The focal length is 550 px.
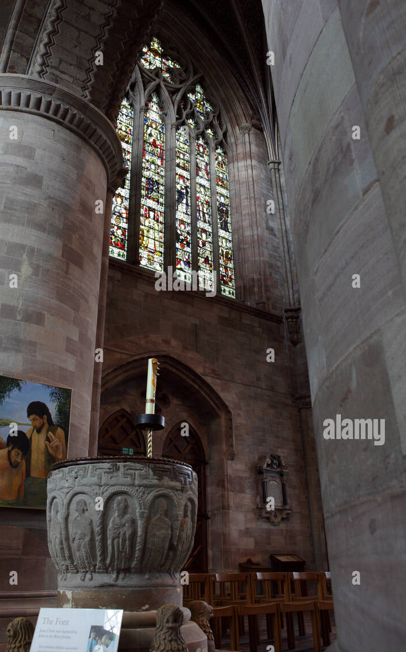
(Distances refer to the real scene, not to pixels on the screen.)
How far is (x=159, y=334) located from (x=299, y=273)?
8.91 metres

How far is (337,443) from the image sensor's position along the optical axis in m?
1.43

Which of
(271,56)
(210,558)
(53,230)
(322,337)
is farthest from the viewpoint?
(210,558)

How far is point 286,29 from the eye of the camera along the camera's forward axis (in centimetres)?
195

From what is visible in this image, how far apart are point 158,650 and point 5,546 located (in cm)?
298

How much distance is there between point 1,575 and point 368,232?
193 inches

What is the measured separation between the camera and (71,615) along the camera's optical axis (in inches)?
90.3

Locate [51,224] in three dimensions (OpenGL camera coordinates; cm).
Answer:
(-178, 120, -642)

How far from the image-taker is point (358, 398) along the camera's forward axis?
1340 mm

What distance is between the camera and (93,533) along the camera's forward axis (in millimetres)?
3093

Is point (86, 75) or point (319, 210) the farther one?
point (86, 75)

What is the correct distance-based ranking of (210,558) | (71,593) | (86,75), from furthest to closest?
1. (210,558)
2. (86,75)
3. (71,593)

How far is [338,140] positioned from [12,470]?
473cm

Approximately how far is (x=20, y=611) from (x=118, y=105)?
6.63 meters

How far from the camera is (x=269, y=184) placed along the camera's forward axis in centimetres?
1503

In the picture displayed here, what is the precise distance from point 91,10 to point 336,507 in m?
8.20

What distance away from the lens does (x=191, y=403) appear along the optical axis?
11.4 meters

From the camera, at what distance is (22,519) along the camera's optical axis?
5.26 meters

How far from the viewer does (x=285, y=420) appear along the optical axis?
1252 cm

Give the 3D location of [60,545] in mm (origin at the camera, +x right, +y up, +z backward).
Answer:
(-818, -1260, -3202)

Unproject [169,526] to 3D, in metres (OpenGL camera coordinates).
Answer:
(-0.19, -1.14, -3.19)

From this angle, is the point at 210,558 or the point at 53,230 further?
the point at 210,558

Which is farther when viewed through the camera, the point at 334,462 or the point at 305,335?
the point at 305,335
